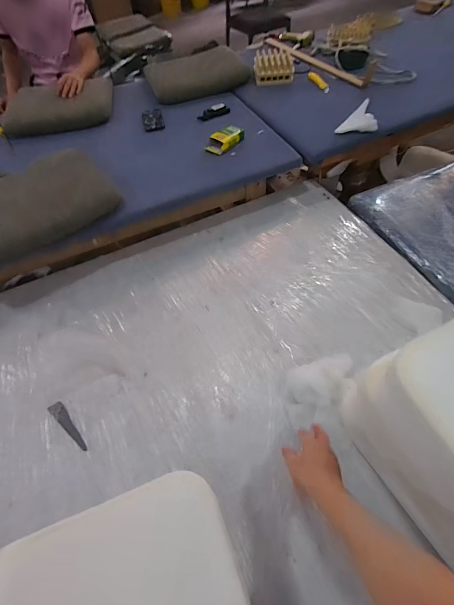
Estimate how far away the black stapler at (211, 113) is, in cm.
141.1
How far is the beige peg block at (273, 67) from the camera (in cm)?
150.9
